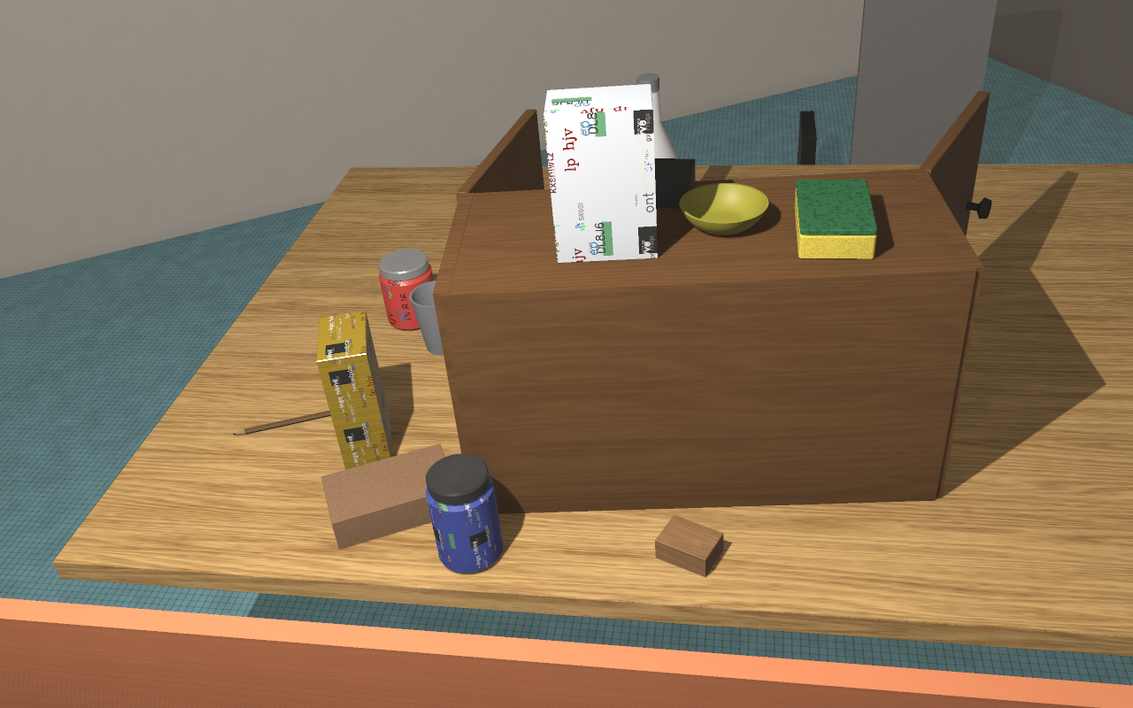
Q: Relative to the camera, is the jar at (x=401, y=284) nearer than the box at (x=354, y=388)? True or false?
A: false
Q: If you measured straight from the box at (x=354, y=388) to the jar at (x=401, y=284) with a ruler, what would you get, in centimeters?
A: Approximately 29.4 centimetres.
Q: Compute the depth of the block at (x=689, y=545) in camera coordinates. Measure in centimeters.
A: About 102.9 centimetres from the camera.
